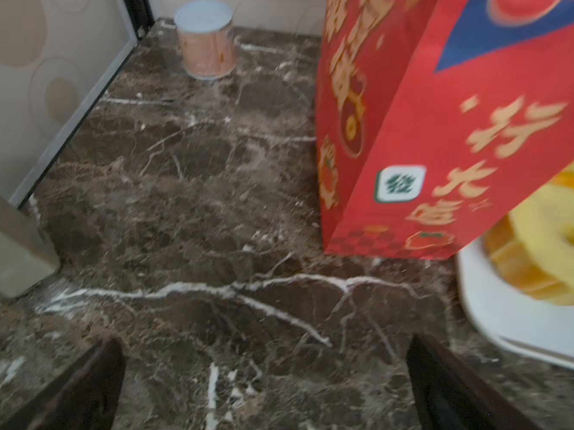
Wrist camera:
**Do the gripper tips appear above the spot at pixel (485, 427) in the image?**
yes

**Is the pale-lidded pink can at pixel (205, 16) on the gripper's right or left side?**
left

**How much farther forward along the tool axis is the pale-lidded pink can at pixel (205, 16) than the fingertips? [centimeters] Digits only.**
35.9

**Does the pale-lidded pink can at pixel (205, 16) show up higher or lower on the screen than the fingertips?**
higher

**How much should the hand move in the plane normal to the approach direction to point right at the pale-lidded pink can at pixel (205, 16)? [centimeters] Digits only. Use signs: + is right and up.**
(-7.2, 10.9)

